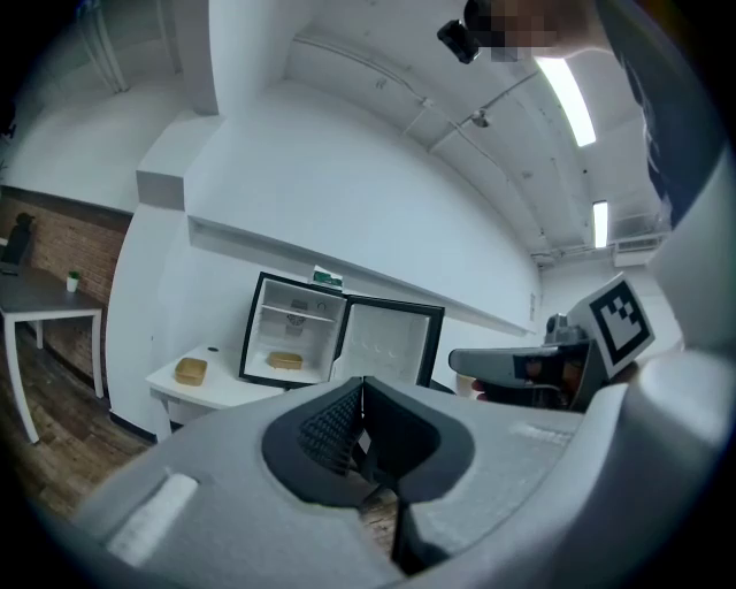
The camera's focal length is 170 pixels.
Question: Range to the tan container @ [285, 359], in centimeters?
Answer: 79.2

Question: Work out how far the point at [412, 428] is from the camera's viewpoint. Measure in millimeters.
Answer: 63

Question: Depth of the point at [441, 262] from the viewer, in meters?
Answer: 1.503

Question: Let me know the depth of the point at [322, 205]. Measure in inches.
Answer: 41.1

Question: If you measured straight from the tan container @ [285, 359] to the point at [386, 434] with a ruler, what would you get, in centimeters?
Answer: 86.7

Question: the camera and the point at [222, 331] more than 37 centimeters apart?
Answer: yes

